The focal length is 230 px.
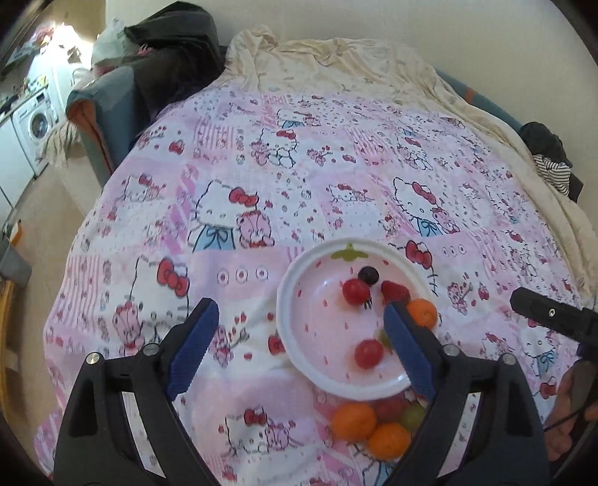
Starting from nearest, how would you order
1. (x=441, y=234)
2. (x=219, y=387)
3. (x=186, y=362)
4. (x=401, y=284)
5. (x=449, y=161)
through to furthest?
(x=186, y=362), (x=219, y=387), (x=401, y=284), (x=441, y=234), (x=449, y=161)

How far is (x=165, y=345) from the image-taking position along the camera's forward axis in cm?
7.0

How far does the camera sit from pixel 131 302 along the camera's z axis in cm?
19.9

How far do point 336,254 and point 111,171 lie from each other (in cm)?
43.3

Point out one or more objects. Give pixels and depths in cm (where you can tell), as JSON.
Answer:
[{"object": "cream sheet", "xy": [336, 64], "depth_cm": 98.0}, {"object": "pink cartoon-cat bedspread", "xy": [261, 187], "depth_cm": 34.5}, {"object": "white strawberry-print plate", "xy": [295, 299], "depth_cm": 25.2}, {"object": "washing machine", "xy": [33, 123]}]

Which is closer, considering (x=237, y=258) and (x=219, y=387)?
(x=219, y=387)

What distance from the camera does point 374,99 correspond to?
75.8 cm

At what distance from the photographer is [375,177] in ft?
1.33

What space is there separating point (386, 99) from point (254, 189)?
818 millimetres

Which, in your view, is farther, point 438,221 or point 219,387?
point 438,221

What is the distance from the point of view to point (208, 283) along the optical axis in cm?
23.9

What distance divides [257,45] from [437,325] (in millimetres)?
1380

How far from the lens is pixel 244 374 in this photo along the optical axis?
191 mm

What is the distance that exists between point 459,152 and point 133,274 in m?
0.82

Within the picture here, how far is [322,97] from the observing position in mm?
671

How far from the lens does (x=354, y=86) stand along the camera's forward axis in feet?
2.74

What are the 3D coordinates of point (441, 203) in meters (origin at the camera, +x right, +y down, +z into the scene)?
(0.272, -0.070, 0.381)

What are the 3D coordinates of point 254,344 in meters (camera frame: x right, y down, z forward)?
(-0.048, 0.108, 0.219)
